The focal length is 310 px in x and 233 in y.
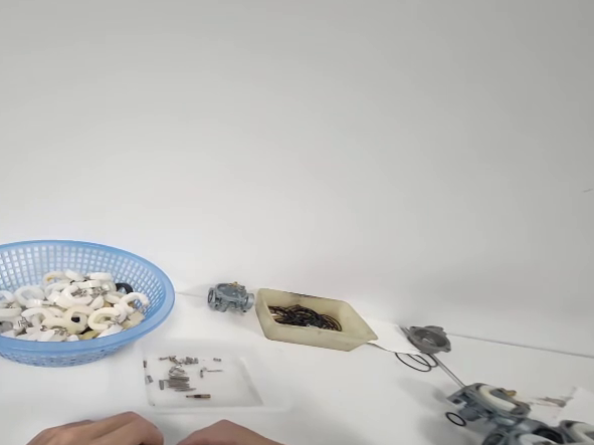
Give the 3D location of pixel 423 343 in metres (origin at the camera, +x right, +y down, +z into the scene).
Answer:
(0.219, 0.294, 0.658)

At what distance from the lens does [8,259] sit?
13.13 inches

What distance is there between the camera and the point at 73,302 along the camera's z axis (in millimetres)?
320

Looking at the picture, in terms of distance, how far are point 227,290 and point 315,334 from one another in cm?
16.3

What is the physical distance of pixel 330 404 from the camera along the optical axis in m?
0.40

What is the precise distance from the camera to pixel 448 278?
1032mm

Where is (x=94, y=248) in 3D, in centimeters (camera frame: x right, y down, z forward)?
(-30.9, 4.5, 42.9)

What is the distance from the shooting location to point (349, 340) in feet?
1.75

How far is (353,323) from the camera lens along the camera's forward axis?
60.7 cm

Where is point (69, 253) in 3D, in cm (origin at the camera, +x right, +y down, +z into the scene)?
(-34.6, 5.5, 41.1)

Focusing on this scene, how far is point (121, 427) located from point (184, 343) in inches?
9.40

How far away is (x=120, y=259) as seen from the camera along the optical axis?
1.428 feet

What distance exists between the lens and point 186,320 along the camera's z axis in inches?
17.82

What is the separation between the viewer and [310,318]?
59.1 cm
